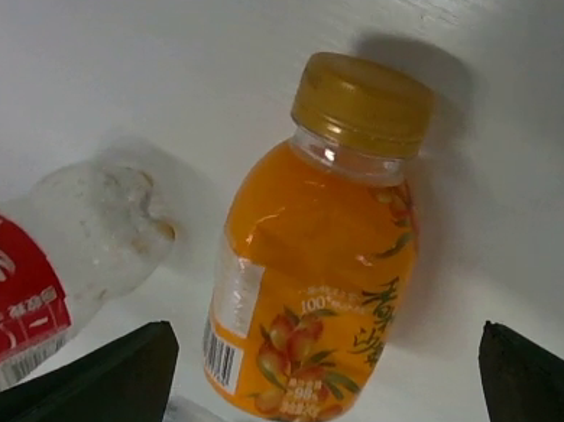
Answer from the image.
### How far must you still advance to be level with the red-labelled bottle at (3, 289)?
3.6 centimetres

### How far must you still advance to be level with the orange bottle at (321, 268)?
2.7 centimetres

### Say whether the red-labelled bottle at (3, 289) is left of the gripper. (Y/N)
Y

### How much left-right adjustment before the fingers are lined up with the orange bottle at (321, 268)?
0.1 centimetres left

